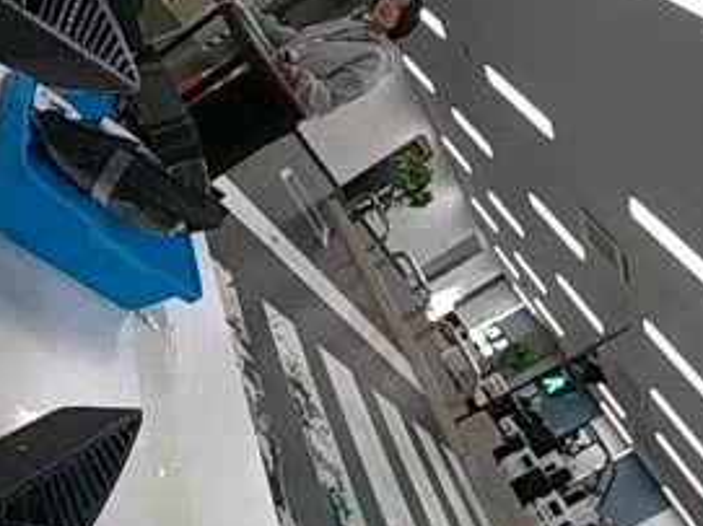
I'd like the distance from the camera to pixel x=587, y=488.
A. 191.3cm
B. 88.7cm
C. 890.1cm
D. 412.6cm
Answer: C
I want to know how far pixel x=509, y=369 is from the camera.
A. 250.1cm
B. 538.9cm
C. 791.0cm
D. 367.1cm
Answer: C
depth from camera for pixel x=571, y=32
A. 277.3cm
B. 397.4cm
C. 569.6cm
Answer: B
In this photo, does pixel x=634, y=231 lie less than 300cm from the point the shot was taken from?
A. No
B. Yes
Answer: A
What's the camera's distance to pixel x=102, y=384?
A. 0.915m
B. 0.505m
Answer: B
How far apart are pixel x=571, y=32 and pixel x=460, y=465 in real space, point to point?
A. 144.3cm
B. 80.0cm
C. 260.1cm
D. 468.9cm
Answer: D
